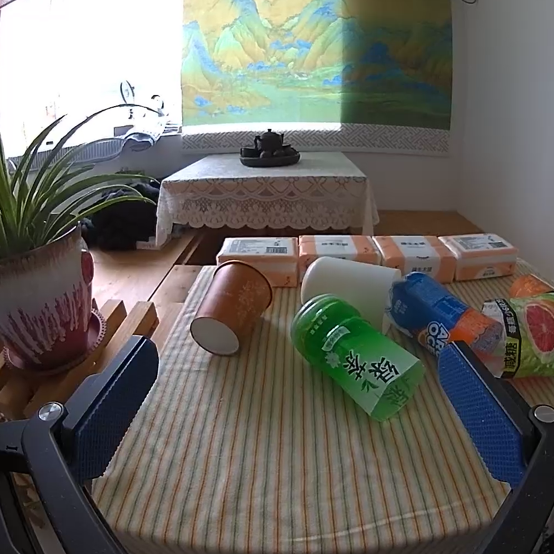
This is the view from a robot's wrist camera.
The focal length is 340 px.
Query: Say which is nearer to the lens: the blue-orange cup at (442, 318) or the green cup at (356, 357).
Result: the green cup
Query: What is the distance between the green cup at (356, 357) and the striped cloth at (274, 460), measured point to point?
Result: 10.5cm
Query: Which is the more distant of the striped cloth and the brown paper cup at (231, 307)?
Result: the brown paper cup
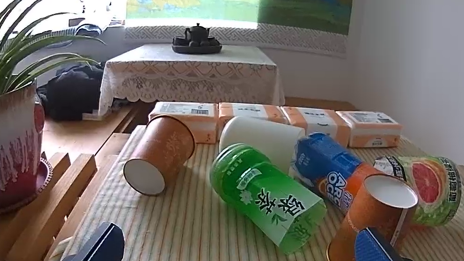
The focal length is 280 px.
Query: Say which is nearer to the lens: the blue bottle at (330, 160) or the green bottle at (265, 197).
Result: the green bottle
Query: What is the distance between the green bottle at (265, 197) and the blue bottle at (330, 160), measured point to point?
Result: 10.8cm
